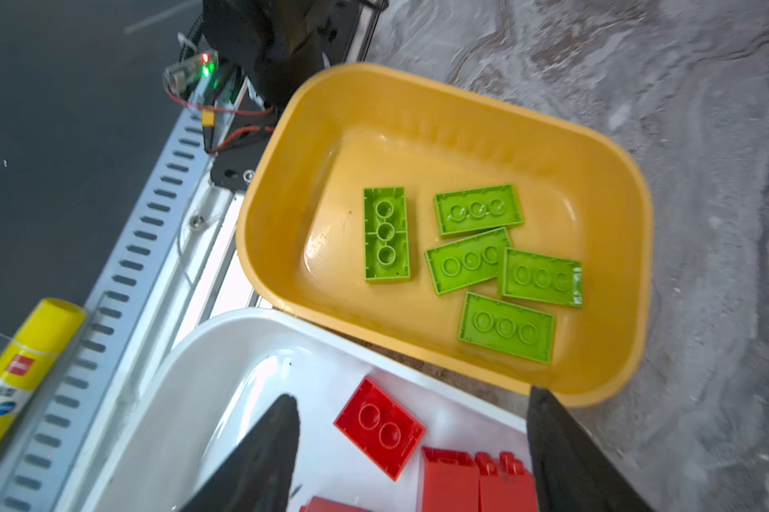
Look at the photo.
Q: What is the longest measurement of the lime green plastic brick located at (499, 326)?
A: I'd say 65 millimeters.
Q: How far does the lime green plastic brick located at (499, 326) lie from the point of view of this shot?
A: 248 millimeters, roughly.
